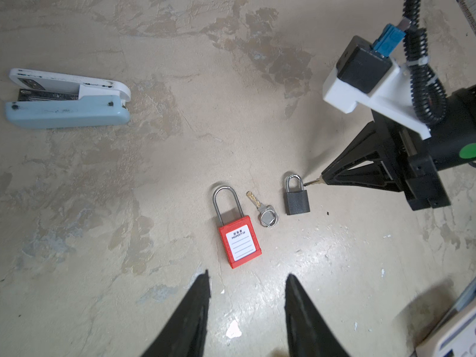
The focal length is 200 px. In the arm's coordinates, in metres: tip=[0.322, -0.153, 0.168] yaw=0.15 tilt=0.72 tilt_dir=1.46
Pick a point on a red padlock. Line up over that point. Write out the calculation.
Red padlock: pixel (238, 232)
Where the gripper would land: (216, 247)
Gap right in the image ≈ 0.023 m
Gap up in the image ≈ 0.017 m
Image right, in the arm's axes = (cos(yaw), sin(yaw)) = (cos(0.15), sin(0.15)) = (0.989, 0.149)
Image up, in the arm's axes = (-sin(yaw), cos(yaw)) = (-0.149, 0.989)
Move = gap right × image right + gap up × image up = 0.023 × (0.989, 0.149) + 0.017 × (-0.149, 0.989) = (0.020, 0.020) m
New position = tip + move = (0.322, -0.153) + (0.020, 0.020) = (0.342, -0.133) m
Length of the move = √(0.020² + 0.020²) = 0.028 m
Lined up to begin with (within 0.02 m)? 0.028 ≥ 0.02, so no
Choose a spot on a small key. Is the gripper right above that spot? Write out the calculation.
Small key: pixel (267, 216)
Where the gripper would land: (216, 247)
Gap right in the image ≈ 0.066 m
Gap up in the image ≈ 0.035 m
Image right, in the arm's axes = (cos(yaw), sin(yaw)) = (cos(0.15), sin(0.15)) = (0.989, 0.149)
Image up, in the arm's axes = (-sin(yaw), cos(yaw)) = (-0.149, 0.989)
Move = gap right × image right + gap up × image up = 0.066 × (0.989, 0.149) + 0.035 × (-0.149, 0.989) = (0.060, 0.044) m
New position = tip + move = (0.322, -0.153) + (0.060, 0.044) = (0.382, -0.109) m
Length of the move = √(0.060² + 0.044²) = 0.074 m
Lined up (within 0.02 m)? 0.074 ≥ 0.02, so no
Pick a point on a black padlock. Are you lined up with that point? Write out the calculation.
Black padlock: pixel (295, 198)
Where the gripper would land: (216, 247)
Gap right in the image ≈ 0.100 m
Gap up in the image ≈ 0.056 m
Image right, in the arm's axes = (cos(yaw), sin(yaw)) = (cos(0.15), sin(0.15)) = (0.989, 0.149)
Image up, in the arm's axes = (-sin(yaw), cos(yaw)) = (-0.149, 0.989)
Move = gap right × image right + gap up × image up = 0.100 × (0.989, 0.149) + 0.056 × (-0.149, 0.989) = (0.091, 0.070) m
New position = tip + move = (0.322, -0.153) + (0.091, 0.070) = (0.413, -0.083) m
Length of the move = √(0.091² + 0.070²) = 0.115 m
Lined up (within 0.02 m)? 0.115 ≥ 0.02, so no
